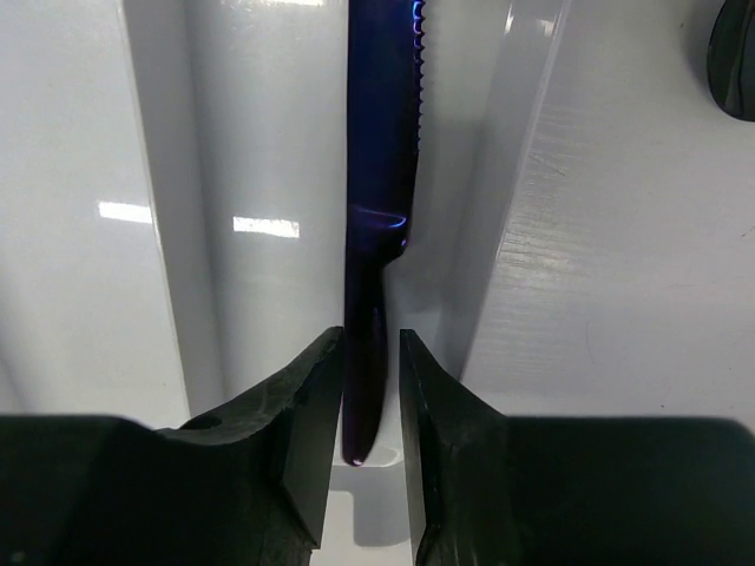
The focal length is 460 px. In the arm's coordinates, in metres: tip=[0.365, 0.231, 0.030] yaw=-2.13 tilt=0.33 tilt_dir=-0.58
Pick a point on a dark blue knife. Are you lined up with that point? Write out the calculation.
Dark blue knife: at (386, 34)
Where the gripper would land: (370, 329)
Offset right in the picture ≈ 0.005 m
Offset up in the picture ≈ 0.087 m
Picture right, in the arm's axes = (cos(yaw), sin(yaw)) = (cos(-2.13), sin(-2.13)) = (-0.531, -0.848)
Picture up, in the arm's axes = (-sin(yaw), cos(yaw)) = (0.848, -0.531)
Move = offset right · picture right + offset up · picture up = 0.005 · (-0.531, -0.848) + 0.087 · (0.848, -0.531) = (0.071, -0.050) m
New position = tip + move = (0.365, 0.231) + (0.071, -0.050) = (0.436, 0.181) m
Length of the move = √(0.071² + (-0.050)²) = 0.087 m
Lined up (within 0.02 m)? 0.087 ≥ 0.02, so no
